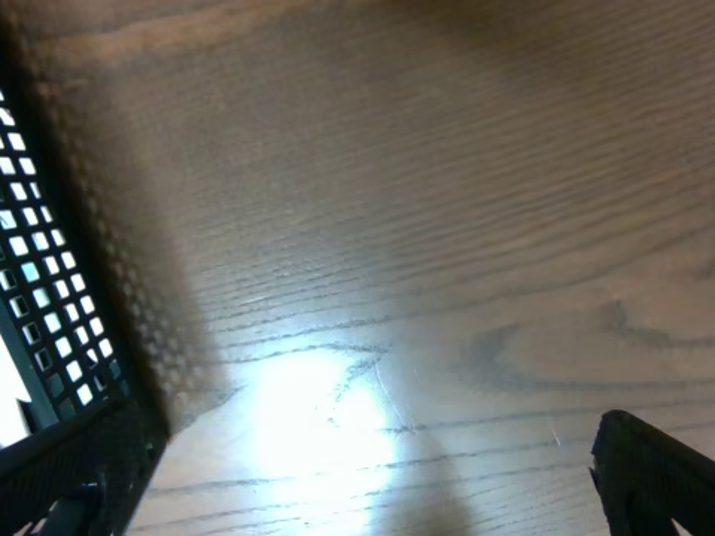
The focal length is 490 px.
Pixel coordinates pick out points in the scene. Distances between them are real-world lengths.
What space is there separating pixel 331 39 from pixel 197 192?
10.5cm

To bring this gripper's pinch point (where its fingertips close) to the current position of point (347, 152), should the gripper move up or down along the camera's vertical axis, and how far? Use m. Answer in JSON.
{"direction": "up", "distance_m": 0.094}

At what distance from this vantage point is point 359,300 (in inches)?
10.49

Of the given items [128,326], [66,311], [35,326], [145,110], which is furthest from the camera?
[128,326]

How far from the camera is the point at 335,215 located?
25.7 centimetres

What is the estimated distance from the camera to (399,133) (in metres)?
0.25

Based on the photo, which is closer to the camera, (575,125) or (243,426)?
(575,125)

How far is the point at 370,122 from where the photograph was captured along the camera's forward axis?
247 mm

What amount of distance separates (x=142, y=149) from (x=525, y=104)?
199 mm

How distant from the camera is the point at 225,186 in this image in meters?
0.26

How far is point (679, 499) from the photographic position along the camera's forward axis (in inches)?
2.78

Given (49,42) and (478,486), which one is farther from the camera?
(478,486)

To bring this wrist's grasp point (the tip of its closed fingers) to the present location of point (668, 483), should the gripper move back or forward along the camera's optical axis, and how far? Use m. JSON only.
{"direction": "back", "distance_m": 0.022}

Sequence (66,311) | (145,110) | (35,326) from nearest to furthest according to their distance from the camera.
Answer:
(35,326) < (66,311) < (145,110)

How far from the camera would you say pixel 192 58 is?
0.802ft

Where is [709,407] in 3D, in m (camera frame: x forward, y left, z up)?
(0.269, -0.200, -0.079)

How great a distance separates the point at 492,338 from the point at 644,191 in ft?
0.36

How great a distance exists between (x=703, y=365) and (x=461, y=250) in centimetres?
15.2

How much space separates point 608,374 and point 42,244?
0.984 feet

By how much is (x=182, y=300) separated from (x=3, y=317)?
9.3 cm

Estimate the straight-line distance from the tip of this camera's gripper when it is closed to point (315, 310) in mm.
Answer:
176

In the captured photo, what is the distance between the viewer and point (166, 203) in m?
0.26

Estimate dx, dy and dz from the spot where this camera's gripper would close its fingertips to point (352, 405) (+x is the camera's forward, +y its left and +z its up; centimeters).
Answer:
(18.5, 0.4, -4.5)

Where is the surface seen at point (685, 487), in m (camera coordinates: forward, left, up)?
(0.069, -0.048, -0.032)

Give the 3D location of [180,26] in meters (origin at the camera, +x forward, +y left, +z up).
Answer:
(0.241, 0.088, 0.121)

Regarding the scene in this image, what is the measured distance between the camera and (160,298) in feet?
0.89
